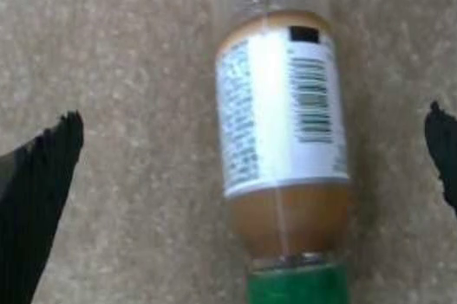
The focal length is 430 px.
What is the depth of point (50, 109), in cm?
21.8
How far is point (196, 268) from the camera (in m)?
0.20
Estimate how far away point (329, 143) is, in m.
0.16
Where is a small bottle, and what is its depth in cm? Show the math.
Pixel: (278, 89)
Endpoints: (217, 81), (336, 71)
Apparent size = √((336 − 217)² + (81 − 71)²) = 119 px
Actual size ≈ 4.8 cm
Depth = focal length × actual size ÷ apparent size = 430 × 4.8 ÷ 119 = 17.3 cm
